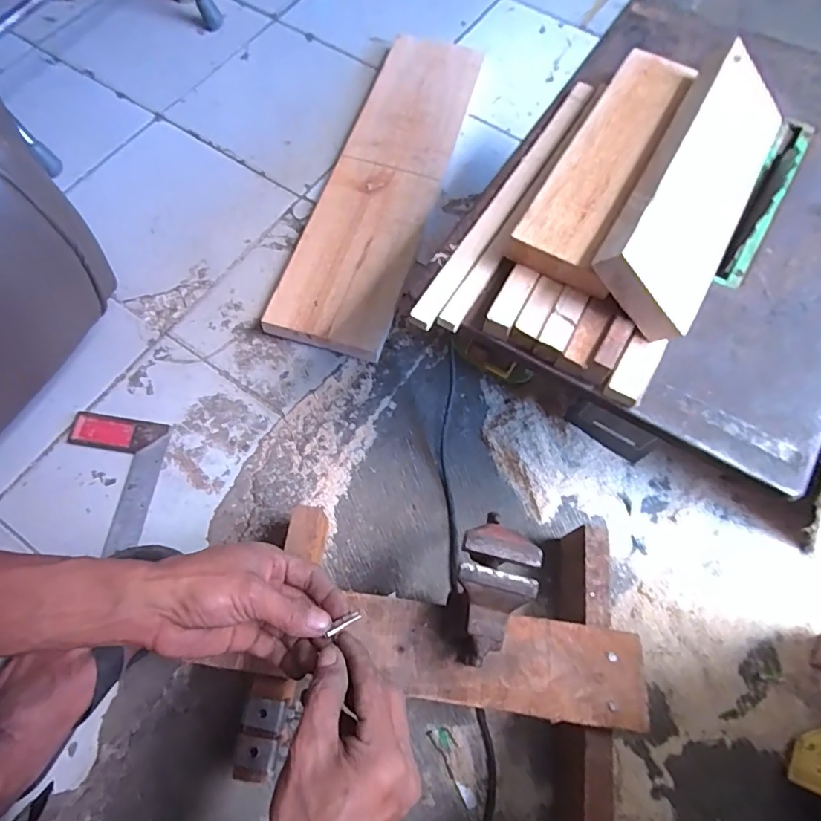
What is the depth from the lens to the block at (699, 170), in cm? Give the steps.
Edges: (763, 79), (628, 316)
Actual span parallel to the image plane ~ 21.3 cm
Span in the image = sqrt((763 - 628)**2 + (316 - 79)**2) = 273 px
Focal length ~ 510 px
Distance = focal length * actual span / span in the image = 510 * 21.3 / 273 = 39.8 cm
